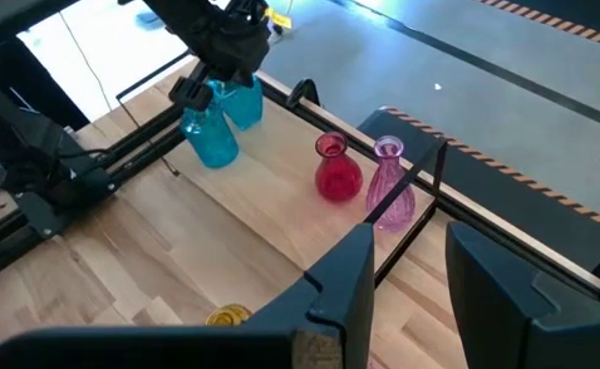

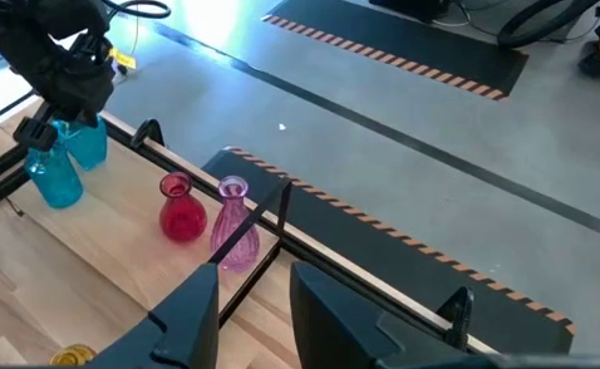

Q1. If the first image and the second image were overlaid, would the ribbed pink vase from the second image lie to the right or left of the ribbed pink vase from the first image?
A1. Left

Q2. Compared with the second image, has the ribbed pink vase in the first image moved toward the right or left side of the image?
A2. Right

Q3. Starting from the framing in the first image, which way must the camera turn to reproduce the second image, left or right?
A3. Right

